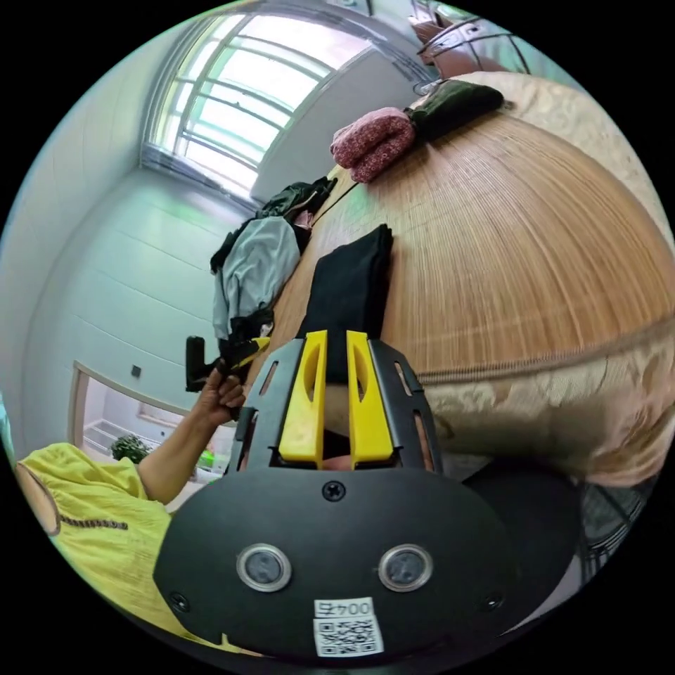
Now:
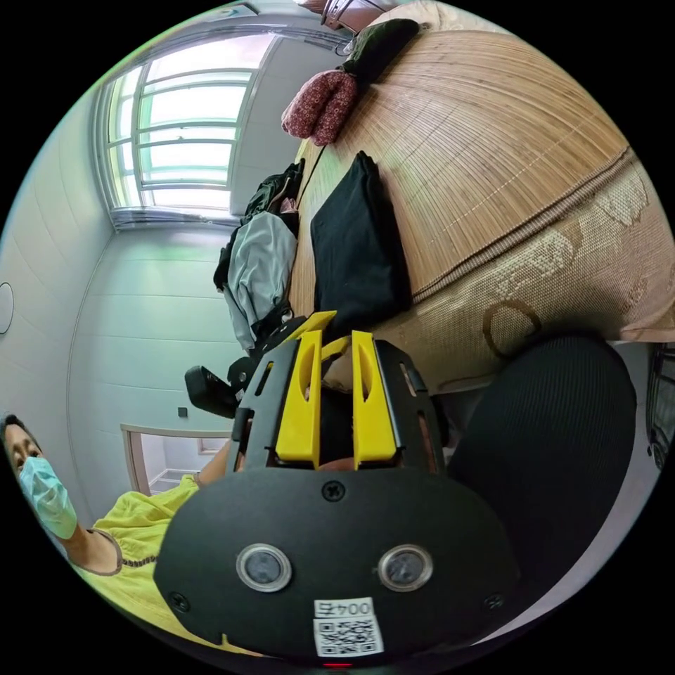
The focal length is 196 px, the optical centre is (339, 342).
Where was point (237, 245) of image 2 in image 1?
[244, 236]
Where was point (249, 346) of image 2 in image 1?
[221, 337]
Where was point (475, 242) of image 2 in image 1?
[432, 363]
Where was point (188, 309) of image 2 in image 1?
[175, 271]
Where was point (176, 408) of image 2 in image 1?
[131, 364]
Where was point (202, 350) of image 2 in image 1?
[173, 317]
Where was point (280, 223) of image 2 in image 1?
[291, 234]
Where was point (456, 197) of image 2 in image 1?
[437, 317]
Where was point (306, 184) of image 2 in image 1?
[329, 208]
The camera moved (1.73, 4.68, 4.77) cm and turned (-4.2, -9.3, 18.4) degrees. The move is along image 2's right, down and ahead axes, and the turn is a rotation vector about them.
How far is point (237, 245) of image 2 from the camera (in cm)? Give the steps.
In image 1: (244, 236)
Lens distortion: too large to triangulate
Depth by eye ≈ 83.8 cm
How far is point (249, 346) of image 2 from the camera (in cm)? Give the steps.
In image 1: (221, 337)
Lens distortion: too large to triangulate
Depth by eye ≈ 92.6 cm
